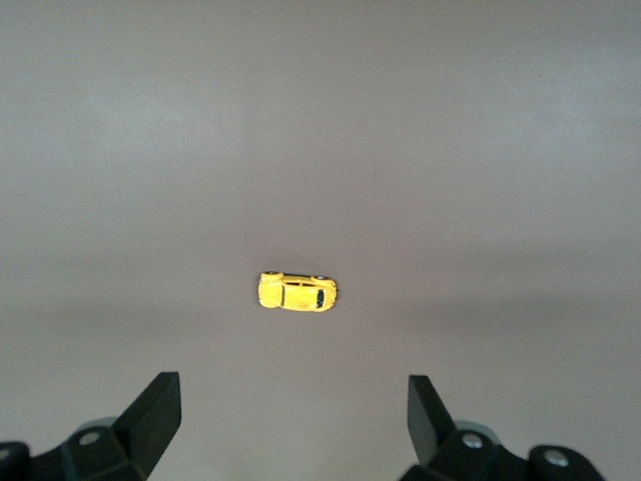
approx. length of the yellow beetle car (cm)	11
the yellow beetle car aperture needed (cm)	5
